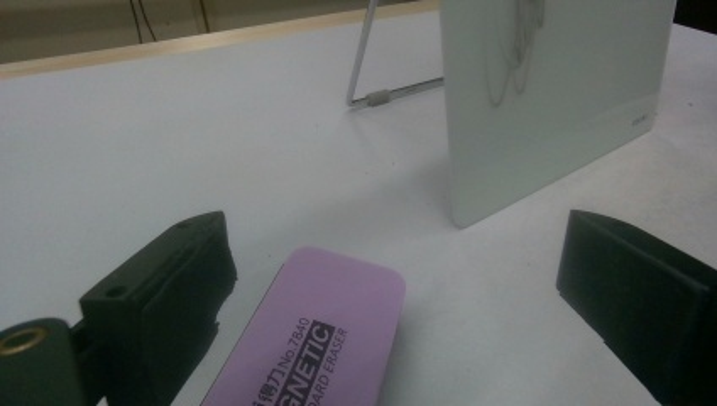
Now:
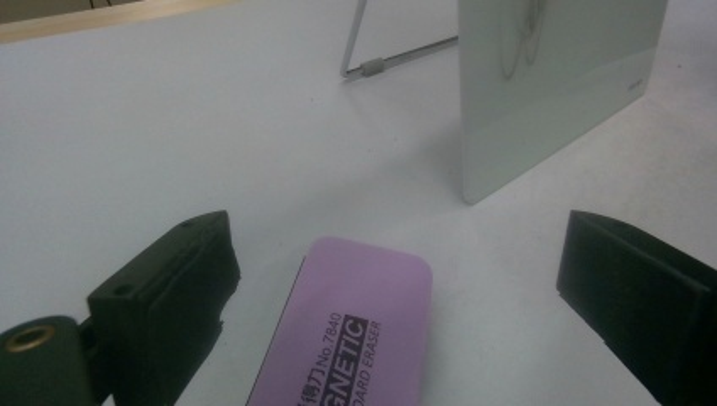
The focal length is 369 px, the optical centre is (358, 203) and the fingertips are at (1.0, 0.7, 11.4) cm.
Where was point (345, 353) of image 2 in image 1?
[308, 357]
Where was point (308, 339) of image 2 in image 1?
[274, 341]
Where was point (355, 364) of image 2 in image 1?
[316, 368]
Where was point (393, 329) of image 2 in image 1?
[358, 337]
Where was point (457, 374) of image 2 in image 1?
[429, 394]
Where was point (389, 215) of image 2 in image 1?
[378, 235]
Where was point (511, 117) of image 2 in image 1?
[502, 143]
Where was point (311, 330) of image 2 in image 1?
[278, 333]
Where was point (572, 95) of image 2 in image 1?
[569, 126]
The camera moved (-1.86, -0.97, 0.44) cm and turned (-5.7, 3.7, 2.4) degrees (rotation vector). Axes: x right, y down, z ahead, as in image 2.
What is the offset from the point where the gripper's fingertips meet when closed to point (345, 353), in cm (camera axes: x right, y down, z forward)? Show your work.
Match in image 1: (308, 357)
Lens distortion: small
Corrected for the turn = (308, 357) rotated by (5.7, -3.7, -2.4) degrees = (291, 319)
Shift in x = 291 - 345 = -54 px
Pixels from centre = 291 - 358 = -67 px
Depth = (focal length * move right - pixels from centre * move ahead) / shift = (369 * (-1.86) - (-67) * 0.44) / (-54) = (-686.34 - (-29.48)) / (-54) = -656.86 / (-54) = 12.2 cm
Right of the camera = (x - centre x) * depth / focal length = (345 - 358) * 12.2 / 369 = -0.4 cm
Down from the camera = (y - centre y) * depth / focal length = (353 - 203) * 12.2 / 369 = 5.0 cm
Offset = (right, down, depth) - fingertips = (-0.4, 5.0, 12.2) - (1.0, 0.7, 11.4) = (-1.4, 4.3, 0.8) cm
If I closed now, would that point be between the fingertips? no
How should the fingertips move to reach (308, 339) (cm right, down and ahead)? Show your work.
Match in image 1: (274, 341)
Lens distortion: small
Corrected for the turn = (274, 341) rotated by (5.7, -3.7, -2.4) degrees = (257, 306)
Shift in x = 257 - 308 = -51 px
Pixels from centre = 257 - 358 = -101 px
Depth = (focal length * move right - pixels from centre * move ahead) / shift = (369 * (-1.86) - (-101) * 0.44) / (-51) = (-686.34 - (-44.44)) / (-51) = -641.9 / (-51) = 12.6 cm
Right of the camera = (x - centre x) * depth / focal length = (308 - 358) * 12.6 / 369 = -1.7 cm
Down from the camera = (y - centre y) * depth / focal length = (339 - 203) * 12.6 / 369 = 4.6 cm
Offset = (right, down, depth) - fingertips = (-1.7, 4.6, 12.6) - (1.0, 0.7, 11.4) = (-2.7, 3.9, 1.2) cm
If I closed now, would that point be between the fingertips? no
